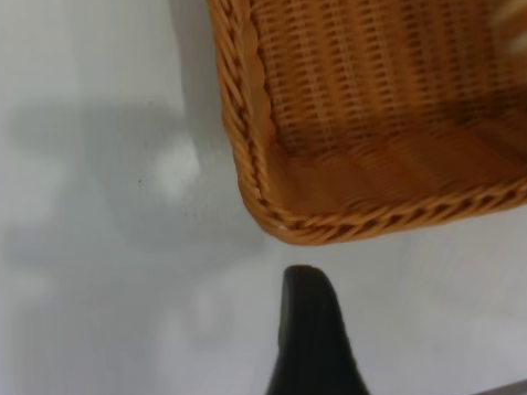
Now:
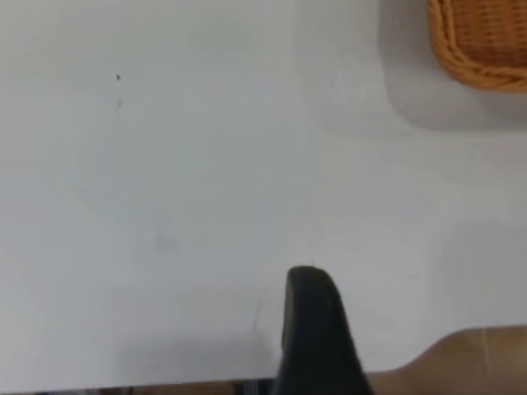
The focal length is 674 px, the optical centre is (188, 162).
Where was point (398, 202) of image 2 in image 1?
[229, 316]
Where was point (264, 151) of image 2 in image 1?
[68, 281]
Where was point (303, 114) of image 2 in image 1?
[108, 227]
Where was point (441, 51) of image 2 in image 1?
[253, 206]
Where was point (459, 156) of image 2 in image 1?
[290, 251]
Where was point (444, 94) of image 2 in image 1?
hidden
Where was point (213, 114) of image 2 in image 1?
out of view
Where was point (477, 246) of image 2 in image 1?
hidden
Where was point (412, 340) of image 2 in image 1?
out of view
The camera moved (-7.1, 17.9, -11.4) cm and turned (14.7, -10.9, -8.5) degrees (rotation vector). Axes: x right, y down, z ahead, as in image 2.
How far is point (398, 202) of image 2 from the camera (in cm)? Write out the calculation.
In image 1: (229, 316)
Lens distortion: small
Corrected for the turn = (229, 316) rotated by (-14.7, 10.9, 8.5) degrees = (331, 537)
Shift in y = 537 − 202 = 335 px
Pixels from centre = 537 − 162 = 375 px
Depth = (focal length × move down − pixels from centre × move ahead) ÷ shift = (674 × 17.9 − 375 × (-11.4)) ÷ 335 = (12064.6 − (-4275)) ÷ 335 = 16339.6 ÷ 335 = 48.8 cm
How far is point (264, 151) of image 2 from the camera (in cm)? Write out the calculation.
In image 1: (68, 281)
Lens distortion: small
Corrected for the turn = (68, 281) rotated by (-14.7, 10.9, 8.5) degrees = (163, 457)
Shift in y = 457 − 151 = 306 px
Pixels from centre = 457 − 162 = 295 px
Depth = (focal length × move down − pixels from centre × move ahead) ÷ shift = (674 × 17.9 − 295 × (-11.4)) ÷ 306 = (12064.6 − (-3363)) ÷ 306 = 15427.6 ÷ 306 = 50.4 cm
